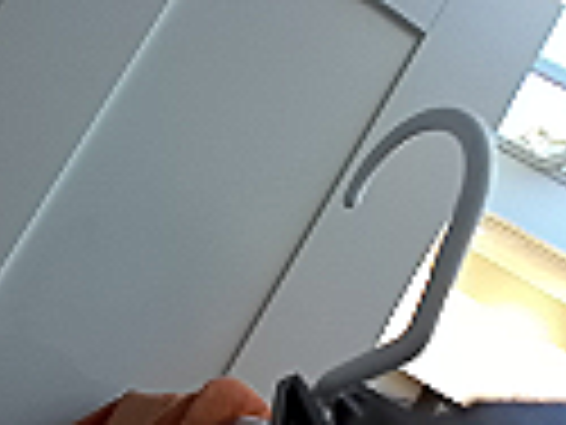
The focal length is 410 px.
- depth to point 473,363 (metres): 4.09
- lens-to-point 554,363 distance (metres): 4.11
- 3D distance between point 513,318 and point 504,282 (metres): 0.36
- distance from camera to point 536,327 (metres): 4.22
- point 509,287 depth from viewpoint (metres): 4.33
